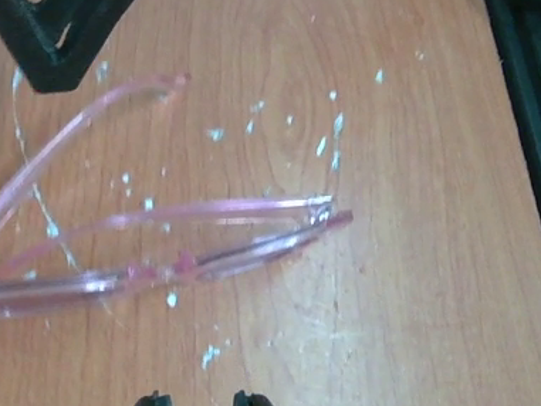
What distance separates the sunglasses at (131, 247) from the camera? Use cm. Digits only. 21.8
Can you tell how far pixel (138, 145) is from the camera? Use cm. Digits only. 23.8
does pixel (469, 240) exceed 20 cm in distance from the camera yes
the depth at pixel (95, 358)? Use cm. Digits only. 19.6
